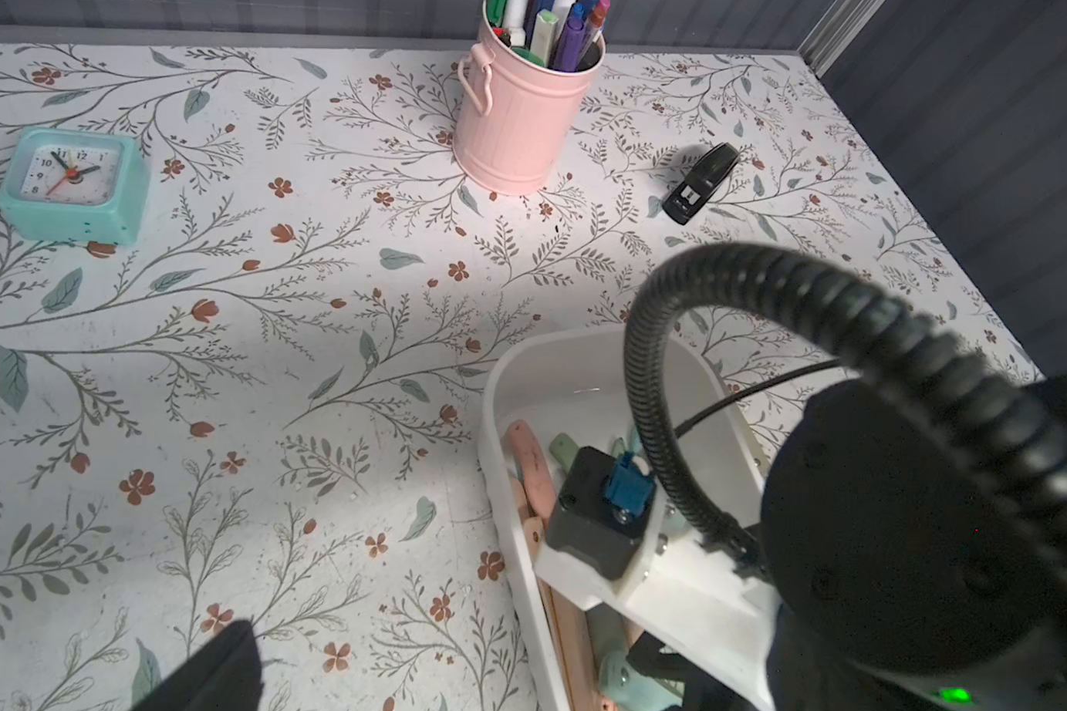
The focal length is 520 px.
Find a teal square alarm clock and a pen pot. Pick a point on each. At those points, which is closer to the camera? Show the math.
Teal square alarm clock: pixel (72, 194), depth ≈ 31.0 cm
Pen pot: pixel (520, 105), depth ≈ 37.6 cm
Compare the depths: 31.0 < 37.6
Closer to the camera: teal square alarm clock
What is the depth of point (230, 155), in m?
0.384
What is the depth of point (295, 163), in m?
0.398
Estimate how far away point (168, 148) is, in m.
0.371
